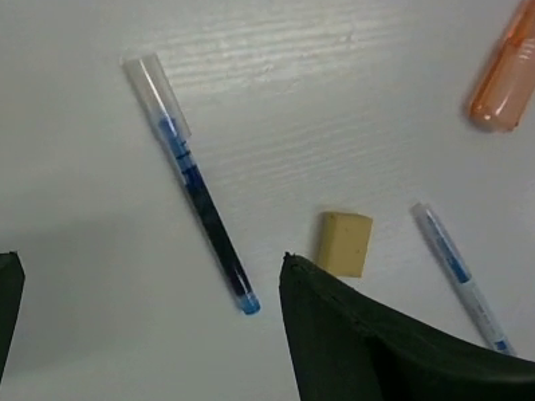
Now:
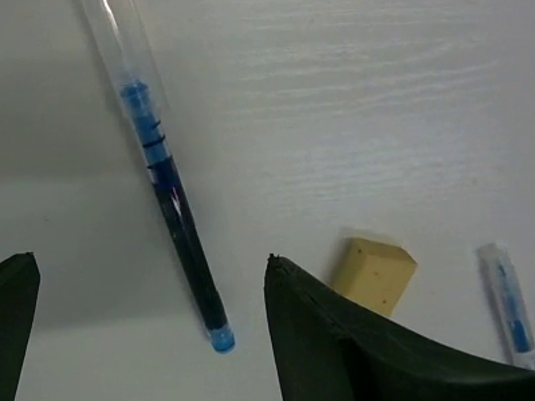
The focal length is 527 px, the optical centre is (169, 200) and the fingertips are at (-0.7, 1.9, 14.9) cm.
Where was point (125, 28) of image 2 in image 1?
[158, 84]
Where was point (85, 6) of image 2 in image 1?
[132, 73]
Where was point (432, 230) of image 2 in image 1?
[376, 197]
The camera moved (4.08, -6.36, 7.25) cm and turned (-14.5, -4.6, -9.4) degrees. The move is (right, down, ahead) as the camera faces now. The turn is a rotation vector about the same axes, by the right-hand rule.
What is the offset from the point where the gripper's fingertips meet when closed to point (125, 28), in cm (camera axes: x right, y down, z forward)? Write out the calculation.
Match in image 1: (158, 84)
Lens distortion: small
With the camera's turn undone = (158, 84) rotated by (14.5, 4.6, 9.4) degrees = (234, -64)
Parallax in x = 234 - 125 = 109 px
Pixels from centre = 234 - 169 = 65 px
Depth = (focal length * move right - pixels from centre * move ahead) / parallax = (527 * 4.08 - 65 * 7.25) / 109 = (2150.16 - 471.25) / 109 = 1678.91 / 109 = 15.4 cm
Right of the camera = (x - centre x) * depth / focal length = (125 - 169) * 15.4 / 527 = -1.3 cm
Down from the camera = (y - centre y) * depth / focal length = (28 - 200) * 15.4 / 527 = -5.0 cm
From the fingertips = (right, down, depth) - fingertips = (-1.3, -5.0, 15.4) - (-0.7, 1.9, 14.9) = (-0.6, -6.9, 0.5) cm
If I closed now, would that point be between the fingertips? no
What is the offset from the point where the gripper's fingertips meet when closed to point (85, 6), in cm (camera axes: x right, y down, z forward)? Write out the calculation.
Match in image 1: (132, 73)
Lens distortion: small
With the camera's turn undone = (132, 73) rotated by (14.5, 4.6, 9.4) degrees = (208, -81)
Parallax in x = 208 - 85 = 123 px
Pixels from centre = 208 - 169 = 39 px
Depth = (focal length * move right - pixels from centre * move ahead) / parallax = (527 * 4.08 - 39 * 7.25) / 123 = (2150.16 - 282.75) / 123 = 1867.41 / 123 = 15.2 cm
Right of the camera = (x - centre x) * depth / focal length = (85 - 169) * 15.2 / 527 = -2.4 cm
Down from the camera = (y - centre y) * depth / focal length = (6 - 200) * 15.2 / 527 = -5.6 cm
From the fingertips = (right, down, depth) - fingertips = (-2.4, -5.6, 15.2) - (-0.7, 1.9, 14.9) = (-1.7, -7.5, 0.3) cm
If I closed now, would that point be between the fingertips? no
